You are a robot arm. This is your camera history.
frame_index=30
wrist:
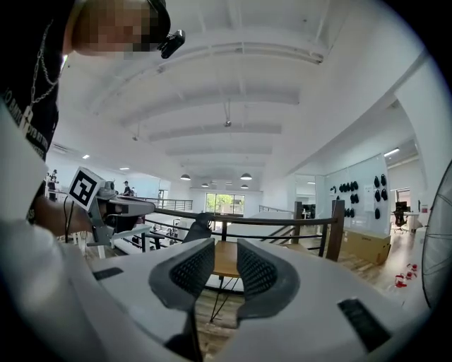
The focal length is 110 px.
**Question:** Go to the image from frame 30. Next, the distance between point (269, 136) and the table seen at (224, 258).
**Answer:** 13.9 feet

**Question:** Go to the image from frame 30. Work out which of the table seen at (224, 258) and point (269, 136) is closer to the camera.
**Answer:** the table seen at (224, 258)

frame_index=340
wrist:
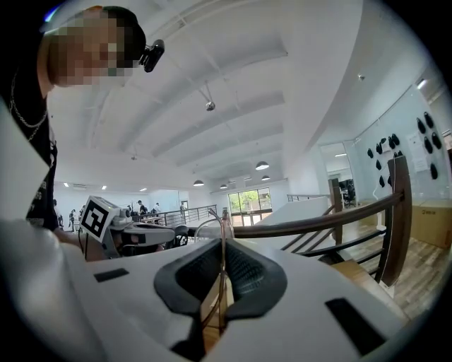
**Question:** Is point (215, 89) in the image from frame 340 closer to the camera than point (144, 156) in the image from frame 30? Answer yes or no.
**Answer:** yes

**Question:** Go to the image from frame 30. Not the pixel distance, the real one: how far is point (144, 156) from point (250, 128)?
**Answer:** 17.0 feet

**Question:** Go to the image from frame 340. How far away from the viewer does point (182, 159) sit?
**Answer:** 16.8 feet

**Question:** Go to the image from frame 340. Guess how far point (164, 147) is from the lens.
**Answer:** 12.9 feet

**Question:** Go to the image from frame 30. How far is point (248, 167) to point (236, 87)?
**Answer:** 14.3 feet

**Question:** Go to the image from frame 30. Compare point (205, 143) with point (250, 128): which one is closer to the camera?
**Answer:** point (250, 128)

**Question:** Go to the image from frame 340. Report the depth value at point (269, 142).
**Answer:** 14.6 feet

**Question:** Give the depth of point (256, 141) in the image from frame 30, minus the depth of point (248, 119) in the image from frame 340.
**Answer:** 3.3 feet

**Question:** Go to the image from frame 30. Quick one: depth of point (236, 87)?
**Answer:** 6.4 feet

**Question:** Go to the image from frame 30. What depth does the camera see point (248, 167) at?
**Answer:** 19.7 feet

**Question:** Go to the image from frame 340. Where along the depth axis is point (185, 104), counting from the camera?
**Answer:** 7.4 feet

